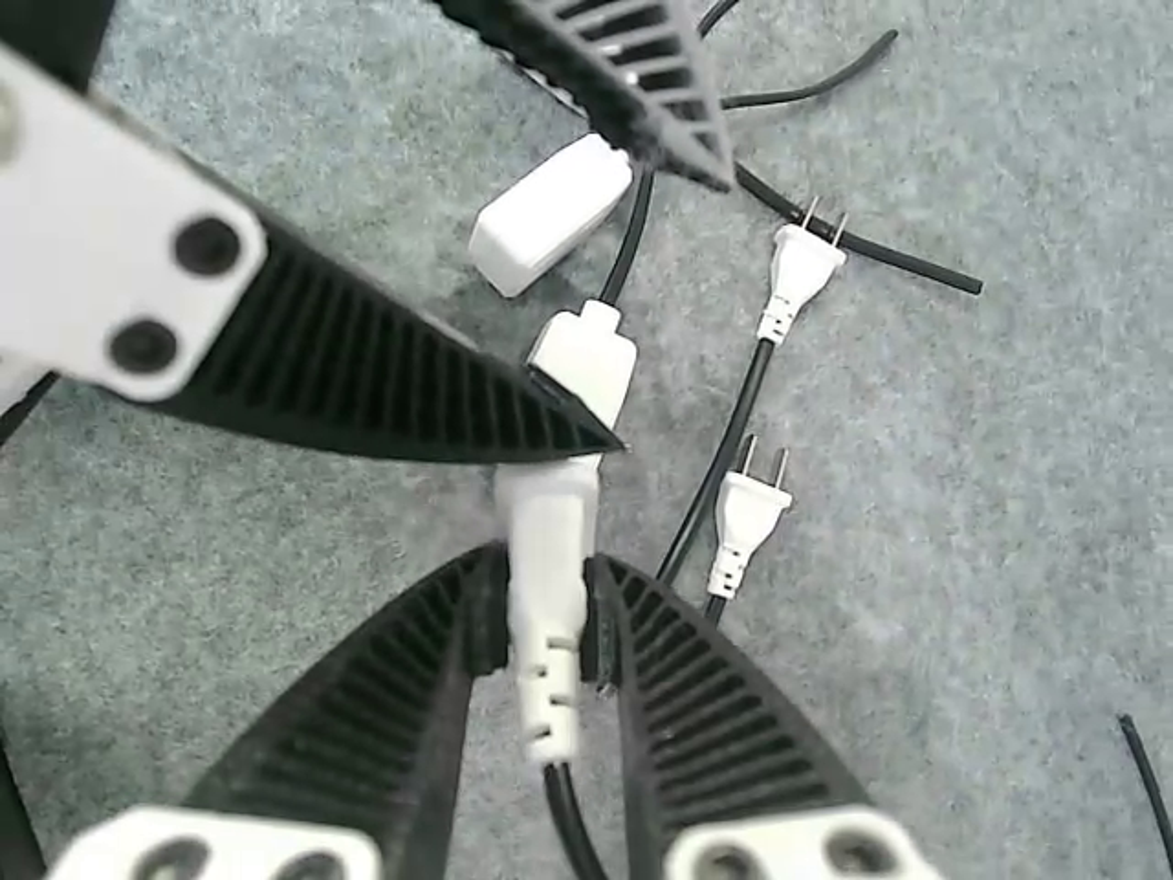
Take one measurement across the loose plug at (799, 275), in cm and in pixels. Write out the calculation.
Physical size ~ 2.0 cm
Endpoints: (773, 255), (820, 291)
Size in pixels = sqrt((820 - 773)**2 + (291 - 255)**2) = 59 px
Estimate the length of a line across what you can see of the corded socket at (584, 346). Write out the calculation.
Physical size ~ 2.9 cm
Endpoints: (550, 319), (629, 381)
Size in pixels = sqrt((629 - 550)**2 + (381 - 319)**2) = 100 px
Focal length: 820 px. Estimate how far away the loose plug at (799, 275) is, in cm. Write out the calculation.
Distance = focal length * physical size / size in pixels = 820 * 2.0 / 59 = 27.8 cm
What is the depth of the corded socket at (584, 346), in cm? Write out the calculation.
Distance = focal length * physical size / size in pixels = 820 * 2.9 / 100 = 23.8 cm
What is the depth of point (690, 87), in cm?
8.9
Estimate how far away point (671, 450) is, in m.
0.27
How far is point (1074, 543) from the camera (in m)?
0.31
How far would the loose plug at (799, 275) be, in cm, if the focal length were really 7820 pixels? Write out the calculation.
Distance = focal length * physical size / size in pixels = 7820 * 2.0 / 59 = 265.1 cm
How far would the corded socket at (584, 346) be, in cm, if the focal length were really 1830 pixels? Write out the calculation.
Distance = focal length * physical size / size in pixels = 1830 * 2.9 / 100 = 53.1 cm
